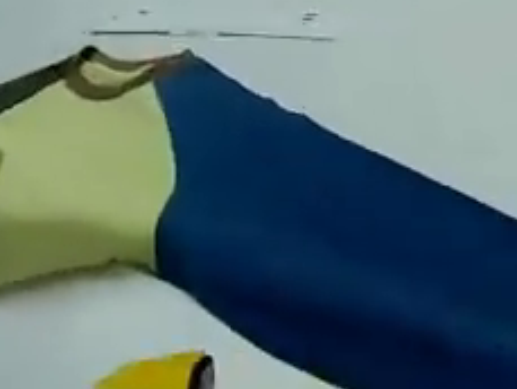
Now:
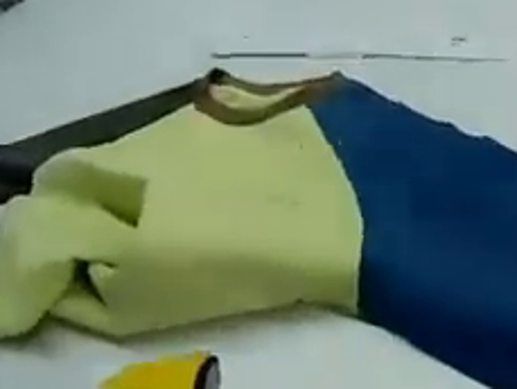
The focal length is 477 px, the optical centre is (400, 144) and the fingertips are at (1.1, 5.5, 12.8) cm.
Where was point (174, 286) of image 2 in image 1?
[19, 244]
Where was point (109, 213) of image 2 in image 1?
out of view
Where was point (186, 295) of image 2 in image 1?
[27, 253]
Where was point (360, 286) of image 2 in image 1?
[156, 247]
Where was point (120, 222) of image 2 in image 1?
out of view
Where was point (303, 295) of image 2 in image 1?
[116, 254]
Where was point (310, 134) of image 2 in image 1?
[152, 109]
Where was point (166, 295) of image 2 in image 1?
[13, 253]
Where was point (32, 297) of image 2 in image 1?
out of view
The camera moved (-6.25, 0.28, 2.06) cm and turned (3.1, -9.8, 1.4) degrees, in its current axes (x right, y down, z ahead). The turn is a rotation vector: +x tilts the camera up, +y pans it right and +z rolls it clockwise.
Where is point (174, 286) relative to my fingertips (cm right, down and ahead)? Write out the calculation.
Match in image 1: (19, 244)
Lens distortion: too large to triangulate
Depth ≈ 19.6 cm
Right of the camera ≈ -10.4 cm
Down from the camera ≈ 6.5 cm
Offset = (right, down, depth) - fingertips = (-10.4, 6.5, 19.6) - (1.1, 5.5, 12.8) = (-11.5, 1.0, 6.8) cm
Between the fingers? no
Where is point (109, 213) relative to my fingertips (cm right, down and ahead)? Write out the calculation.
Match in image 1: out of view, so can't triangulate
Depth ≈ 25.9 cm
Right of the camera ≈ -18.4 cm
Down from the camera ≈ 4.4 cm
Offset = (right, down, depth) - fingertips = (-18.4, 4.4, 25.9) - (1.1, 5.5, 12.8) = (-19.5, -1.1, 13.1) cm
Between the fingers? no
